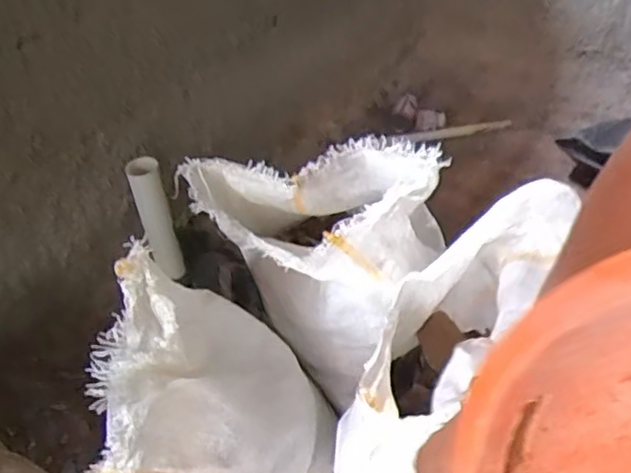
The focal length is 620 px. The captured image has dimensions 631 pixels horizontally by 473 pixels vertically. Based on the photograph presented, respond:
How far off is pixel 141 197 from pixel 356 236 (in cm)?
54.8

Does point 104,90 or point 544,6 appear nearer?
point 104,90

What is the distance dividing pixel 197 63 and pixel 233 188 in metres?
0.468

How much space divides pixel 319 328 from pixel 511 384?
552mm

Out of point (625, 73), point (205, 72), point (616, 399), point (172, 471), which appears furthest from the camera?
point (625, 73)

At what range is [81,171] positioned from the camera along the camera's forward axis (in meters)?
1.105

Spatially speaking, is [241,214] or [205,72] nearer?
[241,214]

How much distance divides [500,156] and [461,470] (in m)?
1.337

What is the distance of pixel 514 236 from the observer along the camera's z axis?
0.744m

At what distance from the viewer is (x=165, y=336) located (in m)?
0.670

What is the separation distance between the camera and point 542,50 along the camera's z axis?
66.65 inches

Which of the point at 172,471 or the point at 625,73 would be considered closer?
the point at 172,471

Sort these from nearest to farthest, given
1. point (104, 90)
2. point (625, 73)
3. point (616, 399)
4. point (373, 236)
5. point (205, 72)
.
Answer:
point (616, 399) → point (373, 236) → point (104, 90) → point (205, 72) → point (625, 73)

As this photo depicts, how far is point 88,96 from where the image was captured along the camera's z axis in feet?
3.524

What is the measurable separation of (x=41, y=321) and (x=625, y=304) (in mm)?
1053

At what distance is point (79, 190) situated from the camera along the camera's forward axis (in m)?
1.111

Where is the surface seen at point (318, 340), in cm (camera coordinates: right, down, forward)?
(0.5, 15.2, 91.0)

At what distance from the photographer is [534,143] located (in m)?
1.657

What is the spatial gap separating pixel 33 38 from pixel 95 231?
0.355 metres

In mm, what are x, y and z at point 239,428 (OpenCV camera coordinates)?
(-86, 215, 702)

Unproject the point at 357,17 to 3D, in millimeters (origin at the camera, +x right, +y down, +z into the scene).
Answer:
(106, -556, 1583)

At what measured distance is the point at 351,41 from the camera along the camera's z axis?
1.608 meters

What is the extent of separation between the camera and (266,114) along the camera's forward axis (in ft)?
4.829
